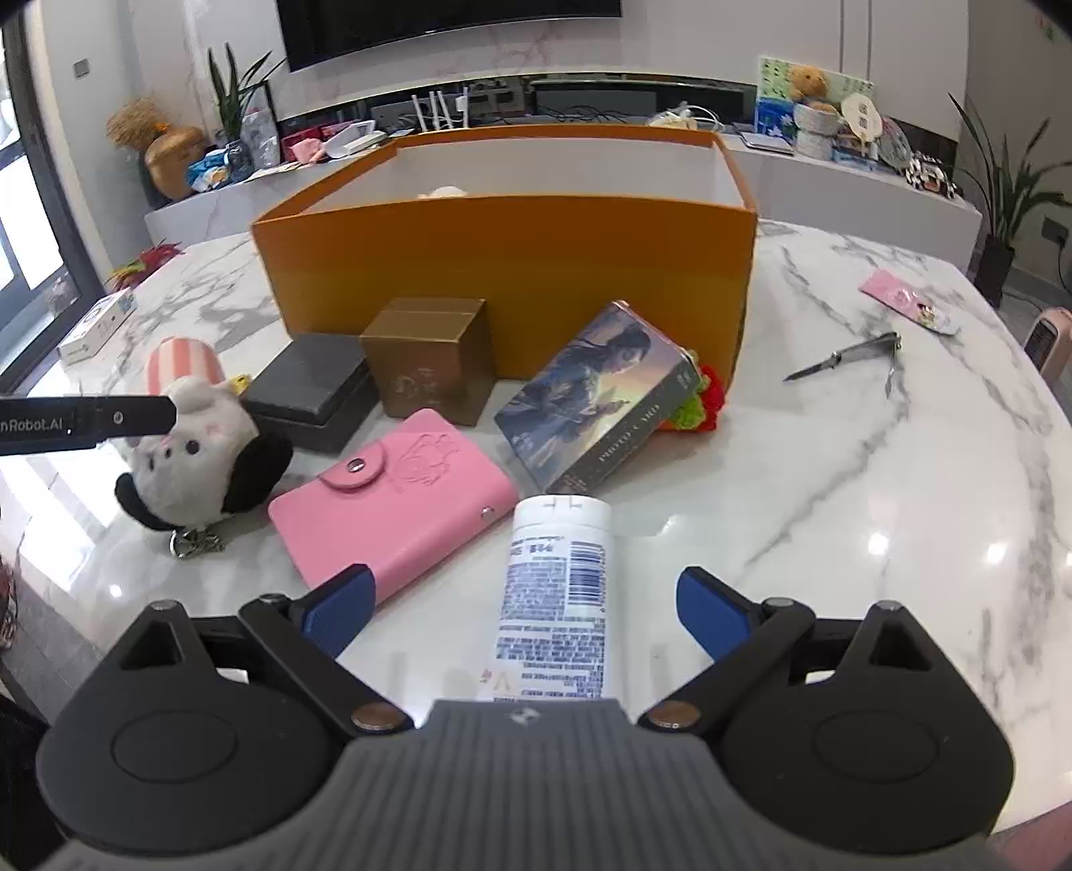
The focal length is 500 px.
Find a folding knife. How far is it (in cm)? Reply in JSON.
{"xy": [845, 356], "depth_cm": 29.2}
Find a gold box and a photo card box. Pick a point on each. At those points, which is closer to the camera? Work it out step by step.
Gold box: pixel (429, 356), depth ≈ 24.7 cm
Photo card box: pixel (597, 396), depth ≈ 22.1 cm
Depths: 22.1 < 24.7
Closer to the camera: photo card box
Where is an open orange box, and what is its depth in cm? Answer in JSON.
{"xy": [510, 269], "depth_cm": 24.7}
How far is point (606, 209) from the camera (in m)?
0.212
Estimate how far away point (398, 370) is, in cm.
25.9
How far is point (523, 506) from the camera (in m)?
0.205
